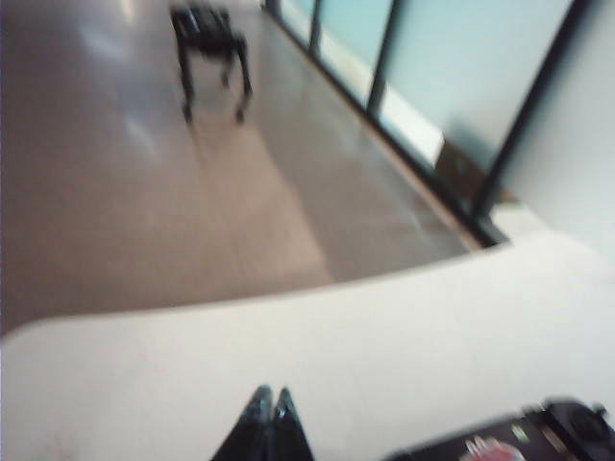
Q1. How much more distant than the surface at 556,277 is the surface at 346,19, in m? Reply in plain English.
A1. The surface at 346,19 is farther by 2.17 metres.

Q2. So how far away from us is the surface at 426,425 in this picture, in m? Reply in plain English.
A2. Maybe 0.38 metres.

Q3. Give me the range from the camera to the surface at 370,348. (Unit: m) Reply in plain English.
A3. Around 0.44 metres.

